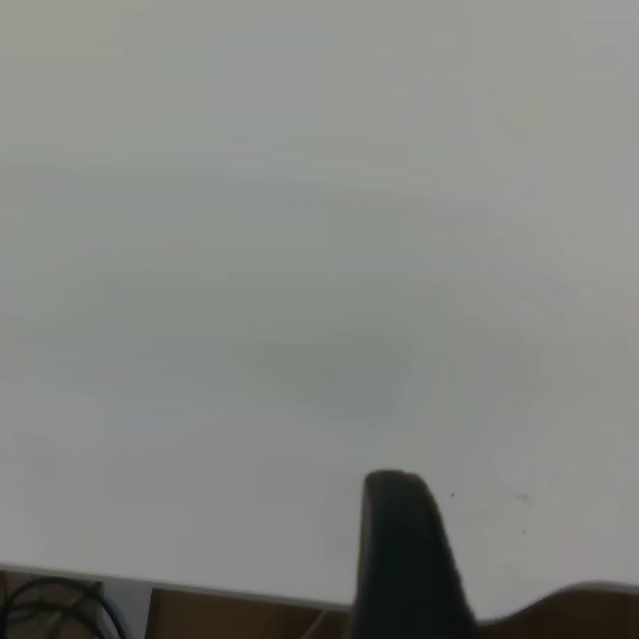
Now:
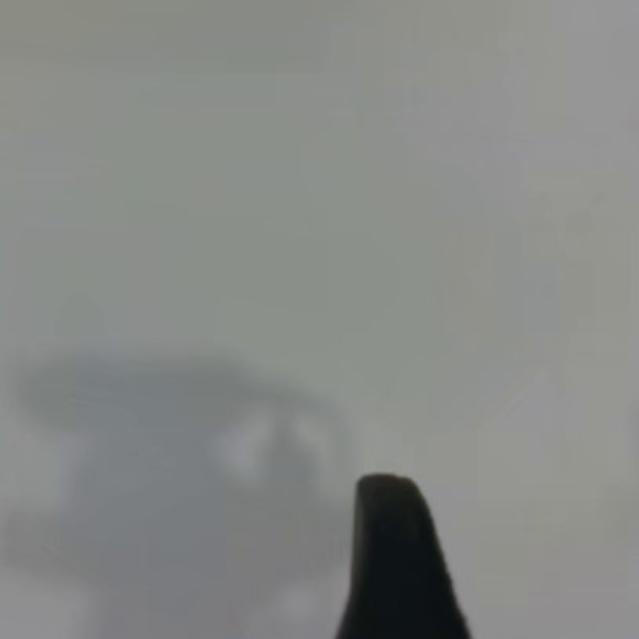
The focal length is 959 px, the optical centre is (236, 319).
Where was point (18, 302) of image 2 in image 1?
[180, 85]
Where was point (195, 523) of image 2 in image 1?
[300, 237]
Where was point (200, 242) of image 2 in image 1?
[319, 60]
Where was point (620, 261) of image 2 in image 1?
out of view
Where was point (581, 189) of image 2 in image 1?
[616, 50]
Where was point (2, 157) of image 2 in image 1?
[180, 0]
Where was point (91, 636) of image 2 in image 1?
[211, 304]
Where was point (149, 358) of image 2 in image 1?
[274, 128]
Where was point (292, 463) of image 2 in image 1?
[380, 205]
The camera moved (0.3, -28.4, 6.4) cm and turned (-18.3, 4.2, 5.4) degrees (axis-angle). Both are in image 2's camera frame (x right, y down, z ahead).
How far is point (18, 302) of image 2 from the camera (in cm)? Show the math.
In image 1: (180, 85)
Lens distortion: small
Without the rotation = (180, 85) rotated by (18.3, -4.2, -5.4) degrees = (54, -273)
Disparity in y = -273 - 302 = -575 px
Pixels from centre = -273 - 319 = -592 px
Depth = (focal length × move down - pixels from centre × move ahead) / disparity = (959 × (-28.4) - (-592) × 6.4) / (-575) = (-27235.6 - (-3788.8)) / (-575) = -23446.8 / (-575) = 40.8 cm
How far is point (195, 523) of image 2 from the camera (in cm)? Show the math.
In image 1: (300, 237)
Lens distortion: small
Without the rotation = (300, 237) rotated by (18.3, -4.2, -5.4) degrees = (208, -94)
Disparity in y = -94 - 523 = -617 px
Pixels from centre = -94 - 319 = -413 px
Depth = (focal length × move down - pixels from centre × move ahead) / disparity = (959 × (-28.4) - (-413) × 6.4) / (-617) = (-27235.6 - (-2643.2)) / (-617) = -24592.4 / (-617) = 39.9 cm
